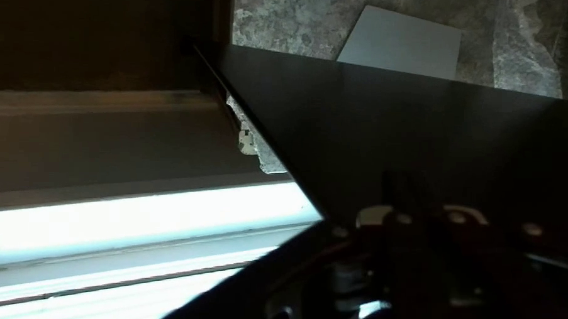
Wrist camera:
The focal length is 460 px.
**Question:** Estimate the true distance between the point at (10, 86) and the point at (65, 117). Report lengths in centimetres. No need to be exact. Number only.
**Answer:** 14

**Question:** Depth of the point at (255, 39) from the viewer, in centimetres? No need to be exact. Number only.
**Answer:** 55

**Question:** The point at (246, 142) — depth, in centimetres? No need to be exact. Number only.
**Answer:** 63

**Question:** How far does the point at (166, 277) lie from the point of view of this shot, in centimetres? No need to be exact. Number only.
**Answer:** 61

**Question:** The point at (147, 168) and the point at (10, 86): which is further from the camera?
**Answer:** point at (10, 86)

**Question:** Tell me if the point at (226, 210) is farther away than the point at (65, 117).
**Answer:** nope

